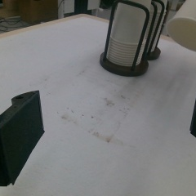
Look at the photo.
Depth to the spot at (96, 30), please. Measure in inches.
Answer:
22.0 in
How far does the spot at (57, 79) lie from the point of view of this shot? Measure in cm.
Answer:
31.8 cm
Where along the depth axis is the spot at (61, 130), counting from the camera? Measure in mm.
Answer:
228 mm
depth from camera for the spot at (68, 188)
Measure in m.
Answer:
0.173 m
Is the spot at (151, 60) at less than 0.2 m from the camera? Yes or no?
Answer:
no
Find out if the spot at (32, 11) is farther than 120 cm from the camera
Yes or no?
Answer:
yes
